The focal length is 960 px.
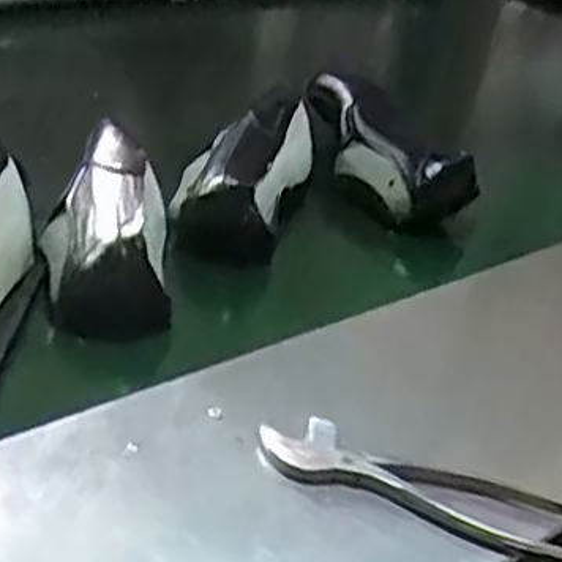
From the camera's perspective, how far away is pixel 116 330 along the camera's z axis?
0.703m

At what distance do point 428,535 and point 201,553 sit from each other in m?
0.132

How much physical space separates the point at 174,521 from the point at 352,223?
449mm

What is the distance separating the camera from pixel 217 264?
0.829 m

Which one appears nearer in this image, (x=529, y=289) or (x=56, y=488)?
(x=56, y=488)

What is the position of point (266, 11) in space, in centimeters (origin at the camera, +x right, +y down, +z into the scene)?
(-2.6, -46.8, 166.0)

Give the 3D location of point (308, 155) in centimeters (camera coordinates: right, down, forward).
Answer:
(2.6, -12.0, 91.6)

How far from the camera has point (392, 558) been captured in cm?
53.3

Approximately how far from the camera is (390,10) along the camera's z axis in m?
1.726

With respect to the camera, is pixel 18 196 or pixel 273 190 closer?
pixel 18 196

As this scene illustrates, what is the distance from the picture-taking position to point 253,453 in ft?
1.910

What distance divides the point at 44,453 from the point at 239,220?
31.2 centimetres

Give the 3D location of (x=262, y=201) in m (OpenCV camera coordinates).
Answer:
(-0.016, -0.070, 0.839)

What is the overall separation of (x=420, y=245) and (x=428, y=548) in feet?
1.286

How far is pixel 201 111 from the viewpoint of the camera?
5.118 feet

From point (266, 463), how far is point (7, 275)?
10.50 inches

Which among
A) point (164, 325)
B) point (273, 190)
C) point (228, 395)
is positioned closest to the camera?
point (228, 395)

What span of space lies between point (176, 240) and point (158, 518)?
0.349 meters

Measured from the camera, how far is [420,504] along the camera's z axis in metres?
0.558

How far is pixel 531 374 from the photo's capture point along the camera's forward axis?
95.8 cm

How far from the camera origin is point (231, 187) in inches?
31.03

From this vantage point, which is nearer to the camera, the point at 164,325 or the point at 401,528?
the point at 401,528

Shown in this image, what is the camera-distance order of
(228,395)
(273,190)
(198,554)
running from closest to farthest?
(198,554), (228,395), (273,190)
